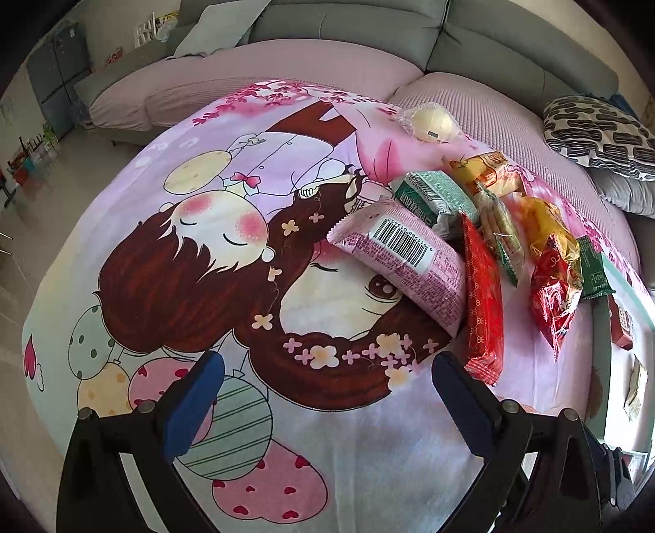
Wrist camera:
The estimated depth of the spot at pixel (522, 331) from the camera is 15.5 cm.
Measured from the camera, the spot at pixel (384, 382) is 13.9 cm away.
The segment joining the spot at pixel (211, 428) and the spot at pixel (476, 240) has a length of 21.2 cm.
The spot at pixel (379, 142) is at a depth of 23.5 cm.
